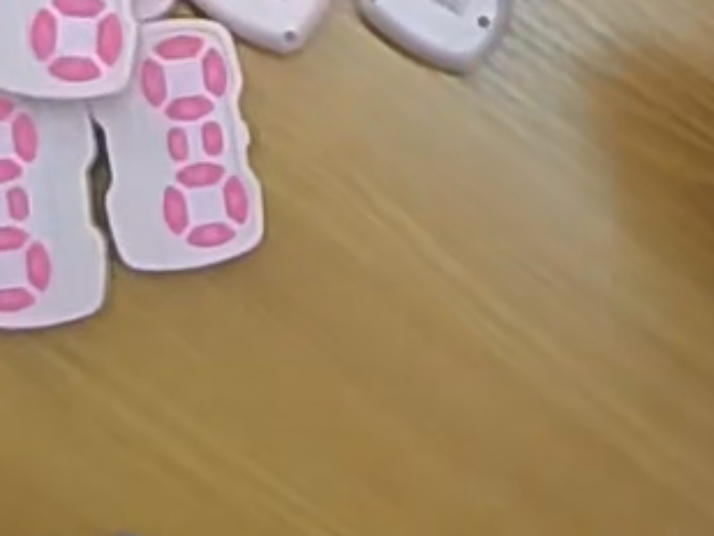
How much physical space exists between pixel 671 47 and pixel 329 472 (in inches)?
8.14

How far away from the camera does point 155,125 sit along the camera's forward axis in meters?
0.495

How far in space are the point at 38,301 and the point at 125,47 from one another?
99 mm

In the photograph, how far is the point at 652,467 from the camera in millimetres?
531

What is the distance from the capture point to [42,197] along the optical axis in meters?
0.499

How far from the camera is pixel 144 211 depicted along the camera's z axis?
499 mm

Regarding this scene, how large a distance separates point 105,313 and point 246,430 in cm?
7.0

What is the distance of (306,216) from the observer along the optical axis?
20.32 inches

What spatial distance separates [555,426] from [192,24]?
203 millimetres

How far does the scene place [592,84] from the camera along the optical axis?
506 millimetres

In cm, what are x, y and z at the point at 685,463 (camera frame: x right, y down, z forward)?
(12.9, 7.7, 53.3)

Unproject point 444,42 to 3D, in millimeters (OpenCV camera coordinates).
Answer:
(32, -82, 492)

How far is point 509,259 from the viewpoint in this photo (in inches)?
20.06

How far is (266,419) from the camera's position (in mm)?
525

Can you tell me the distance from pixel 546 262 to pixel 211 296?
12.7cm

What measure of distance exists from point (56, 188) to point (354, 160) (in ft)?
0.357

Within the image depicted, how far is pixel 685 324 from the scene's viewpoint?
1.717ft

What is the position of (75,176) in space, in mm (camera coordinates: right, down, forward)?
(-101, -33, 498)
